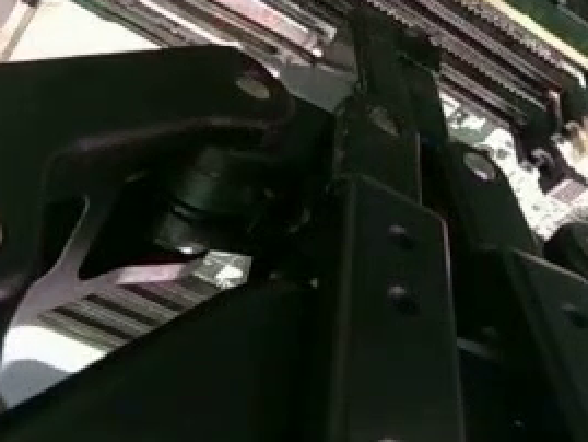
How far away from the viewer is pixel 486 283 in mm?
102

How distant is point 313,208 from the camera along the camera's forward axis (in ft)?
0.344

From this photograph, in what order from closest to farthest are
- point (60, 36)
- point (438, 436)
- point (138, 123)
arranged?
point (438, 436) → point (138, 123) → point (60, 36)

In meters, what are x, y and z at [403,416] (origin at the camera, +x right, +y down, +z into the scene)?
(0.009, 0.016, 0.072)

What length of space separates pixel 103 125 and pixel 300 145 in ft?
0.100

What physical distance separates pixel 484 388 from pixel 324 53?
8.0 centimetres

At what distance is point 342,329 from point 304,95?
2.32 inches

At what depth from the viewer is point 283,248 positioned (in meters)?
0.109

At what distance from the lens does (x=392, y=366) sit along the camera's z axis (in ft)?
0.250

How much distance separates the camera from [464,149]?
130mm

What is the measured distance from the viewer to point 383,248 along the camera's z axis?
0.090 metres

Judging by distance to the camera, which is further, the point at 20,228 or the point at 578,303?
the point at 578,303

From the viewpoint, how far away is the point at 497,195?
121 millimetres

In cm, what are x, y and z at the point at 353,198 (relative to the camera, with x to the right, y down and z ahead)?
(0.6, -0.3, 9.5)

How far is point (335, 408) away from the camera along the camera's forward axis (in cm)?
7.0

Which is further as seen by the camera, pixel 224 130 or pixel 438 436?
pixel 224 130

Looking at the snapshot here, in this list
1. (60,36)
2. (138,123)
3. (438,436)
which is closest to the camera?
(438,436)

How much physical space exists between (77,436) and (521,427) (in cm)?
4.3

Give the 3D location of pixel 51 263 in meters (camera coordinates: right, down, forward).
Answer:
(-0.026, 0.004, 0.095)

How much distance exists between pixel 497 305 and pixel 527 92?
86 millimetres

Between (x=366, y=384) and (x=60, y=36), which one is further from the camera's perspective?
(x=60, y=36)

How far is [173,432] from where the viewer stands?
0.231 feet
